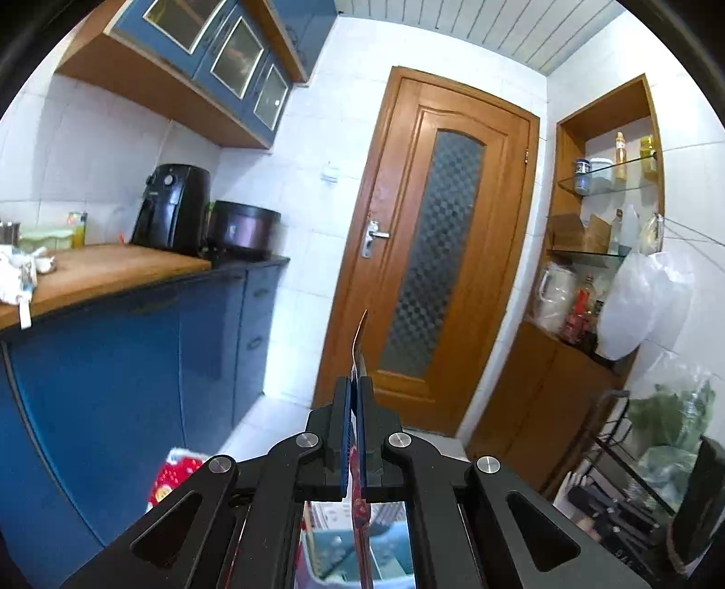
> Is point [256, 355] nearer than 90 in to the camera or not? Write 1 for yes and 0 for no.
1
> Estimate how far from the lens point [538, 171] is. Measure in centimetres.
The z-distance from the camera to point [538, 171] is 121.3 cm.
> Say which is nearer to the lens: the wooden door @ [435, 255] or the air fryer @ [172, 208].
Looking at the wooden door @ [435, 255] and the air fryer @ [172, 208], what sits nearer the lens is the air fryer.
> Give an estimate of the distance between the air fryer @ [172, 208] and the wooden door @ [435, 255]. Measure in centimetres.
A string stretched from the air fryer @ [172, 208] to the wooden door @ [435, 255] would measure 112.8 cm.
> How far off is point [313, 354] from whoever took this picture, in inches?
Measured from the camera, point [313, 354] is 56.4 in away.
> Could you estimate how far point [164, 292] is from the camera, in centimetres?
Point [164, 292] lies at roughly 50.9 cm from the camera.
